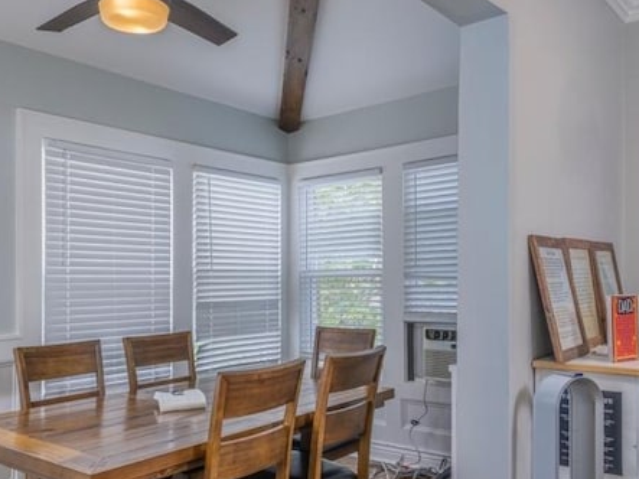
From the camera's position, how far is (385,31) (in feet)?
12.7

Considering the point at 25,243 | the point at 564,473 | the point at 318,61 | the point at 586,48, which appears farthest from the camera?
the point at 318,61

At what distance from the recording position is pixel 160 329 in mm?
3977

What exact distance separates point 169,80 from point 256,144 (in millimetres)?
925

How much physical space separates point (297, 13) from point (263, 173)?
1323 mm

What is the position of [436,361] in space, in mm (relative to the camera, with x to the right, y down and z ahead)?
(789, 826, 4062)

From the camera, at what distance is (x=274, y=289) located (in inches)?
191

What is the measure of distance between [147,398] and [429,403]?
210 cm

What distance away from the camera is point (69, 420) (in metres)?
2.29

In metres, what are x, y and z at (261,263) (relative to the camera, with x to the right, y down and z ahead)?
(-0.46, 0.19, 4.77)

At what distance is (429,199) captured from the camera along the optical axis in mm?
4187

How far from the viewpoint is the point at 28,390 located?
8.45 feet

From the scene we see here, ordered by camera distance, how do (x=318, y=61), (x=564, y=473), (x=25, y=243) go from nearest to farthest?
(x=564, y=473), (x=25, y=243), (x=318, y=61)

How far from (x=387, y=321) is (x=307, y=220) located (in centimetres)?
109

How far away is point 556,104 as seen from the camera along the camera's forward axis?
2.42 metres

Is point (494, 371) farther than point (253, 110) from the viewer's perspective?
No

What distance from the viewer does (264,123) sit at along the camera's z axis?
4809 millimetres

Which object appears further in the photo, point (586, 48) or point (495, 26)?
point (586, 48)

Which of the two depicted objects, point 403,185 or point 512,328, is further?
point 403,185

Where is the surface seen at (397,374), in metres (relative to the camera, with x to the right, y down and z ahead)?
(0.55, 0.96, 4.24)

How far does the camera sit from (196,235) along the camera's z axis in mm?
4278

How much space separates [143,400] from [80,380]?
1.04 m

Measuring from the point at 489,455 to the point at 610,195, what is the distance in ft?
5.20
